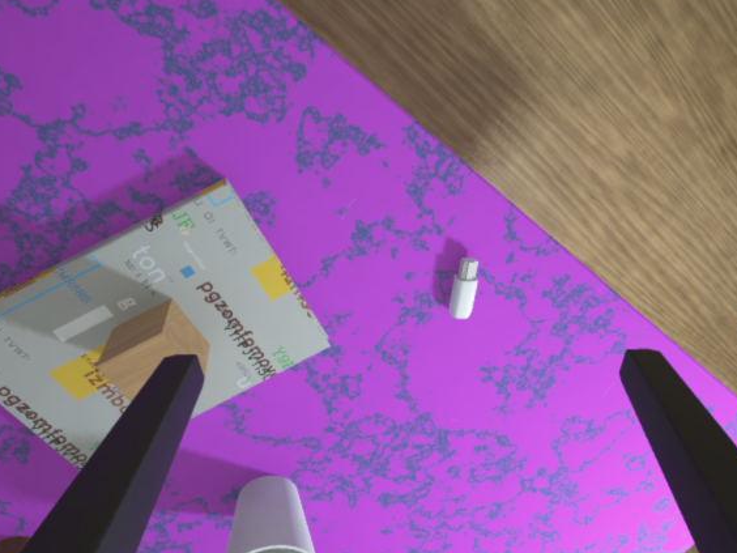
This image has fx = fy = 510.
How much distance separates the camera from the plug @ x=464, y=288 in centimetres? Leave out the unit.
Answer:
39.6
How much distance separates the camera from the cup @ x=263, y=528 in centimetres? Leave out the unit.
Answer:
40.1
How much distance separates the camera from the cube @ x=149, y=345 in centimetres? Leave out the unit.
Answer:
31.9
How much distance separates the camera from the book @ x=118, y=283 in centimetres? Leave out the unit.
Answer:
34.5
